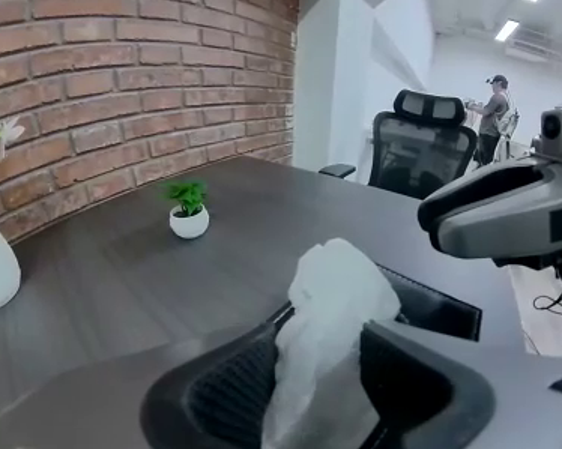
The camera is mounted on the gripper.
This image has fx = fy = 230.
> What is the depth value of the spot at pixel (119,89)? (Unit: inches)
Close to 17.0 in.
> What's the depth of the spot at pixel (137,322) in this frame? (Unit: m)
0.238 m or so.
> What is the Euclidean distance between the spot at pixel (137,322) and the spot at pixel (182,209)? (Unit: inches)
About 7.2 in apart.
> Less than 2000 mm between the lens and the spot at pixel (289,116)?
Yes
